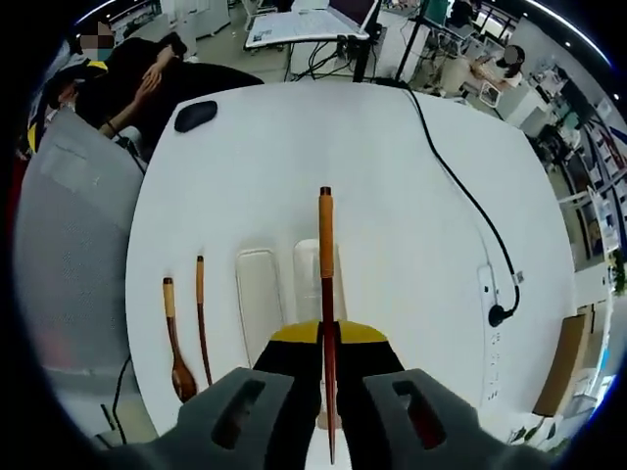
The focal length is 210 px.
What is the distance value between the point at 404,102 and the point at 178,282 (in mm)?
556

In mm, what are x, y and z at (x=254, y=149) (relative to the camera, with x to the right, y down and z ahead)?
(-113, -130, 306)

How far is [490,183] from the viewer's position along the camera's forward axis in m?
0.332

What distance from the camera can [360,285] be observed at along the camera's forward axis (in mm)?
246

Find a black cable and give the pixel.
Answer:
(460, 186)

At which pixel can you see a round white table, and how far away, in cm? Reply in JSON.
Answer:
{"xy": [411, 176], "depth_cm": 31.0}

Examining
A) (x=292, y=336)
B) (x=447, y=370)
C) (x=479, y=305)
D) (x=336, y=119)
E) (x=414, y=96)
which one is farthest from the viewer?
(x=414, y=96)

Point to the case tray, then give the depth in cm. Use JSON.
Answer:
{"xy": [259, 304], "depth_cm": 22.8}

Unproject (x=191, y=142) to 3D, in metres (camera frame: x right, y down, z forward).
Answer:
(-0.249, -0.163, 0.307)

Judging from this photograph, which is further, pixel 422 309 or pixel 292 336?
pixel 422 309

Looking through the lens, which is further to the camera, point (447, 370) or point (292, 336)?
point (447, 370)

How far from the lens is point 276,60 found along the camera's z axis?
5.941ft

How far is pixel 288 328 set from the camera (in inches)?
3.73

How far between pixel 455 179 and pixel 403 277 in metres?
0.201

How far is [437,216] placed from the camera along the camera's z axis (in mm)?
289

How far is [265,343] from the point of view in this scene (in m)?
0.211

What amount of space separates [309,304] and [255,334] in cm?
7.7

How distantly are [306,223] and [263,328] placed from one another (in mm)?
143

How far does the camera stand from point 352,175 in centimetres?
30.0

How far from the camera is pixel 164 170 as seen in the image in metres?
0.283

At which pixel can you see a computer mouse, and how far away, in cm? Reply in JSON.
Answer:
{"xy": [197, 114], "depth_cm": 30.5}

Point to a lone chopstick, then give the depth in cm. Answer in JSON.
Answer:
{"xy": [201, 318], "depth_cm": 21.2}

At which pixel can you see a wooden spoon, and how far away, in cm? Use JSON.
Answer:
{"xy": [173, 343], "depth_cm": 18.9}
